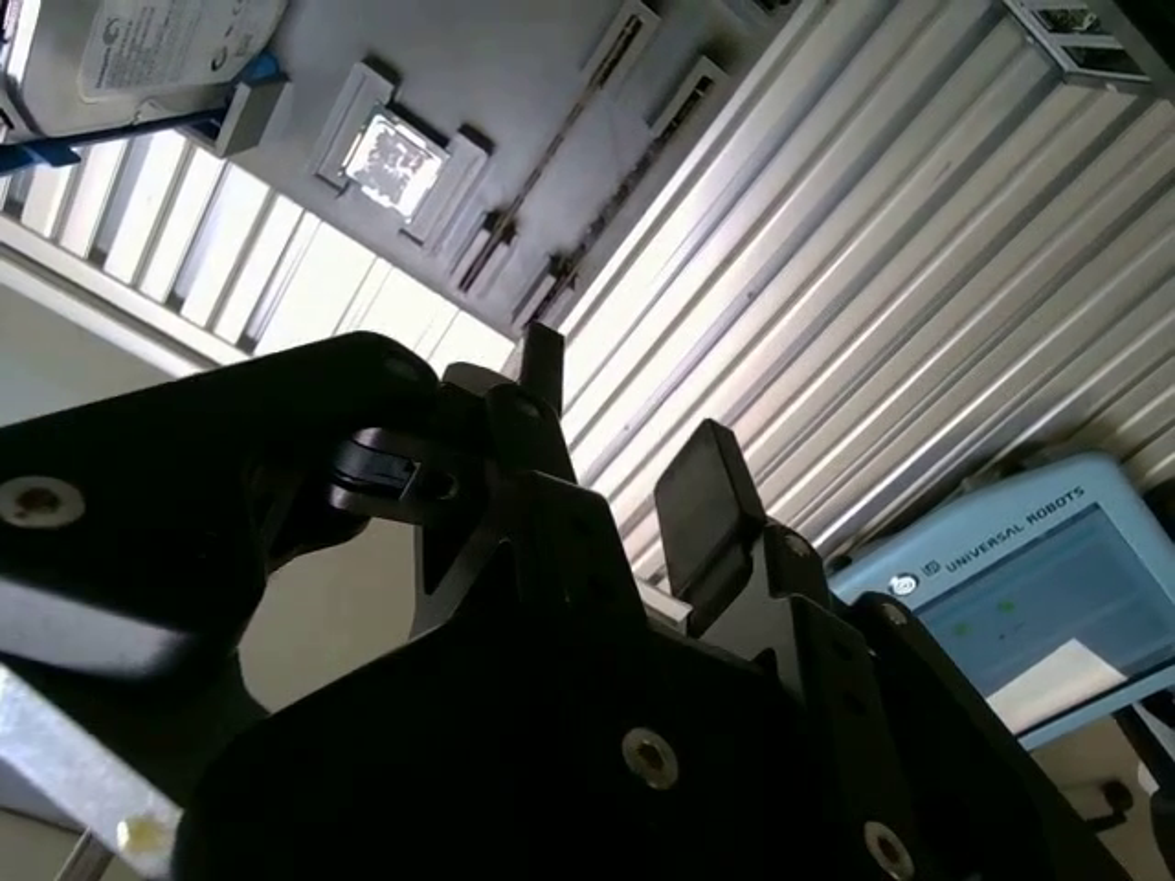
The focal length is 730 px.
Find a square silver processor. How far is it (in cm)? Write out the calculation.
Pixel: (393, 160)
Edge pixels: (358, 140), (431, 189)
Span in pixels = √((431 − 358)² + (189 − 140)²) = 88 px
Real span ≈ 3.7 cm
Depth = focal length × real span / span in pixels = 730 × 3.7 / 88 = 30.7 cm
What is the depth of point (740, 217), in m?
0.35
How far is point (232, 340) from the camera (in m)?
0.38
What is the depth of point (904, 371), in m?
0.39
